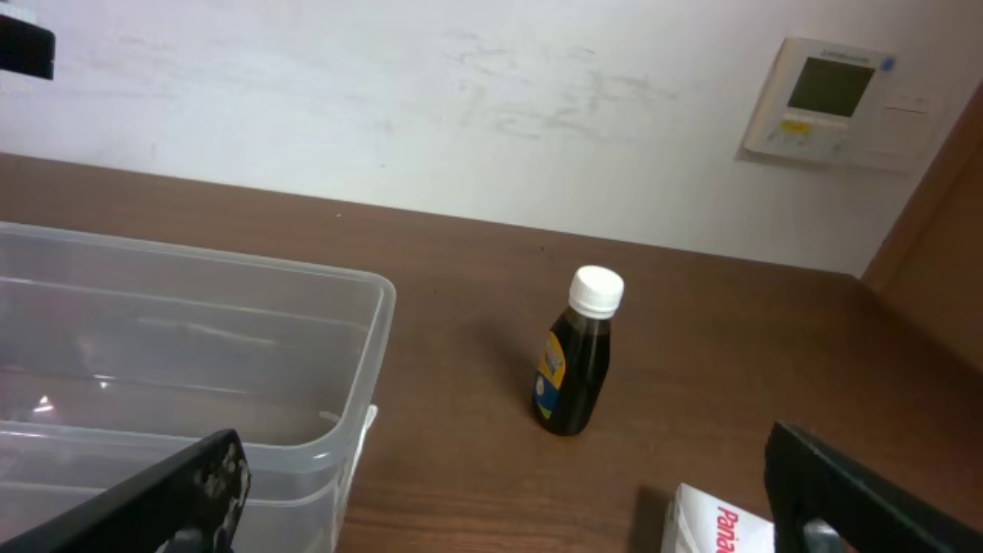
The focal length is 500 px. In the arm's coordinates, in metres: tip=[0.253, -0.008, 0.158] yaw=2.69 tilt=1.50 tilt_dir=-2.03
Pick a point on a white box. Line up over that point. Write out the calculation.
White box: at (722, 527)
Going straight down, the gripper lands: below the image
Error right in the image: about 0.145 m
Error up in the image: about 0.097 m
Image right, in the arm's axes = (cos(yaw), sin(yaw)) = (cos(2.69), sin(2.69)) = (-0.900, 0.436)
Image up, in the arm's axes = (-sin(yaw), cos(yaw)) = (-0.436, -0.900)
Move = error right * image right + error up * image up = 0.145 * (-0.900, 0.436) + 0.097 * (-0.436, -0.900) = (-0.173, -0.024) m
Target = tip + move = (0.253, -0.008) + (-0.173, -0.024) = (0.080, -0.032) m
Length of the move = sqrt((-0.173)^2 + (-0.024)^2) = 0.175 m
Lined up before moving (within 0.02 m)? 0.175 >= 0.02, so no
